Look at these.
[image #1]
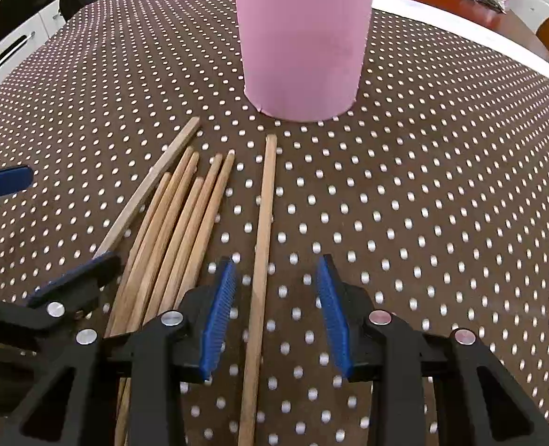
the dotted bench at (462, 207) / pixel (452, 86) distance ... 4.8 inches.
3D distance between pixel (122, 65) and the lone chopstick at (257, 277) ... 9.3 inches.
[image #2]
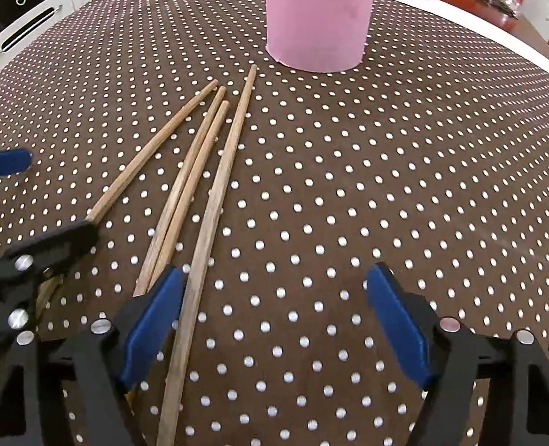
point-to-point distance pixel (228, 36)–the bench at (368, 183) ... 7.2 inches.
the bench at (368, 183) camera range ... 5.8 inches.
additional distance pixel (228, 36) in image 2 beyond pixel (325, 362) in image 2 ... 4.3 inches.
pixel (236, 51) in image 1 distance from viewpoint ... 8.4 inches.
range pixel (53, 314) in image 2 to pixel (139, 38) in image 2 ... 10.2 inches.
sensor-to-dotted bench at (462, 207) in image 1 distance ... 5.5 inches.
